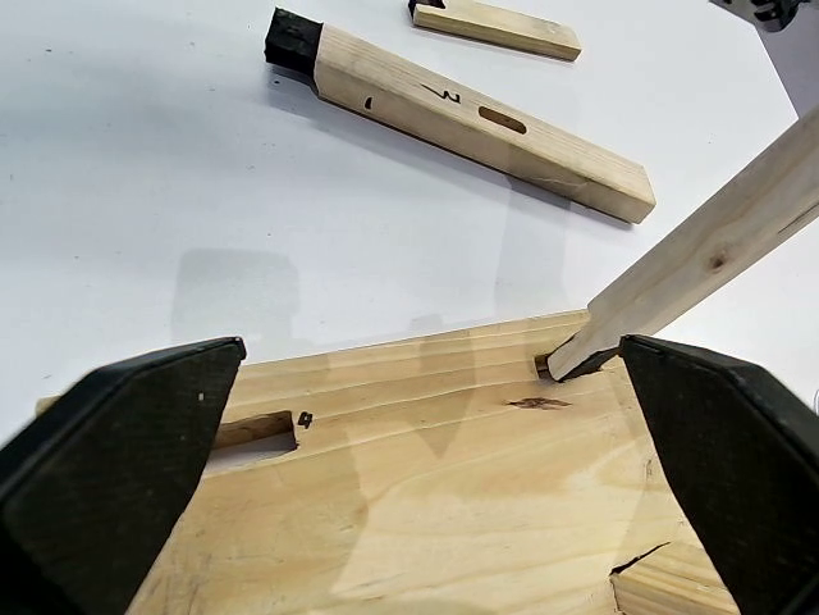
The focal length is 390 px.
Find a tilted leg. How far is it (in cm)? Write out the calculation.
Position in the image: (717, 237)
Edges: (674, 229), (722, 284)
Size in pixels = sqrt((722 - 674)^2 + (284 - 229)^2) = 73 px
True size: about 2.2 cm
Depth = focal length * true size / size in pixels = 390 * 2.2 / 73 = 11.8 cm
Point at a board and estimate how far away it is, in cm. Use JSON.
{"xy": [422, 501], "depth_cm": 13.9}
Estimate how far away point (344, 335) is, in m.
0.181
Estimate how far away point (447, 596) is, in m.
0.132
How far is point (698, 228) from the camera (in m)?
0.116
